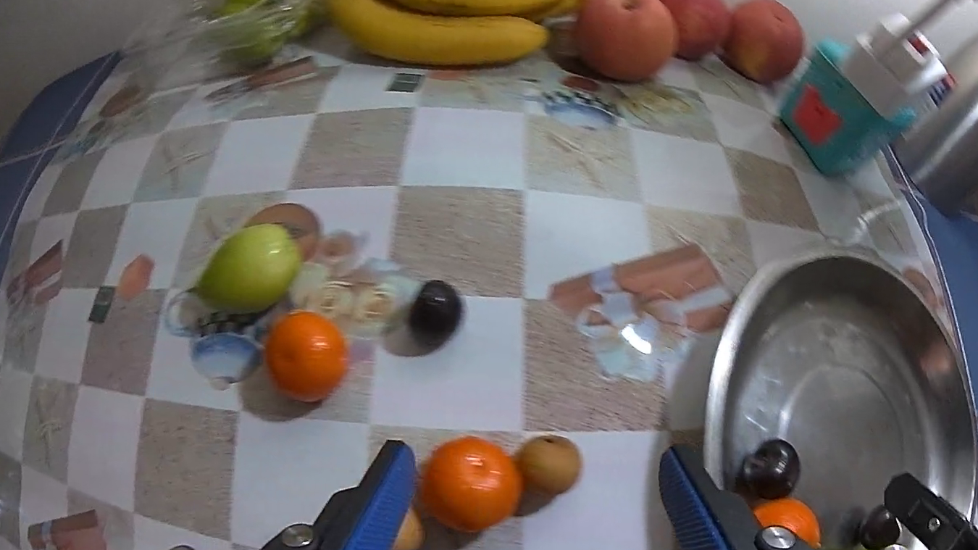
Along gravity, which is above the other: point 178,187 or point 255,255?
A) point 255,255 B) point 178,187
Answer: A
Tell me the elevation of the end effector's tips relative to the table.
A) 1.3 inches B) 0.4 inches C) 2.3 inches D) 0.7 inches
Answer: C
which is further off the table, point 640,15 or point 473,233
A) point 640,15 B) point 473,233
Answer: A
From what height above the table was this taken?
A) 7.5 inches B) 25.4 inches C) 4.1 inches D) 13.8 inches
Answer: A
